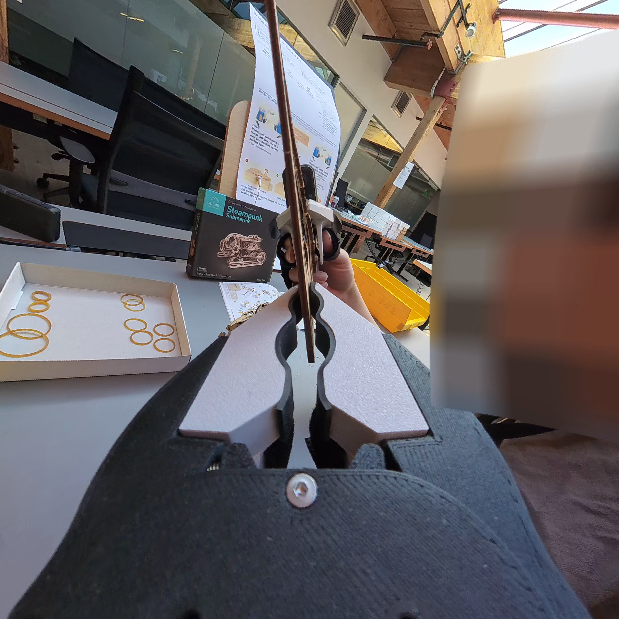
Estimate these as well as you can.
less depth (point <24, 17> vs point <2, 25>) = point <2, 25>
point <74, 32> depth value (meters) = 2.529
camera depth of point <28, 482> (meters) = 0.207
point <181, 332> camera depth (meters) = 0.389
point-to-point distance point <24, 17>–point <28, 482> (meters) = 4.186
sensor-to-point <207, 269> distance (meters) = 0.545
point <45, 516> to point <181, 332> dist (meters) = 0.228
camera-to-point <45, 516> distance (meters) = 0.197
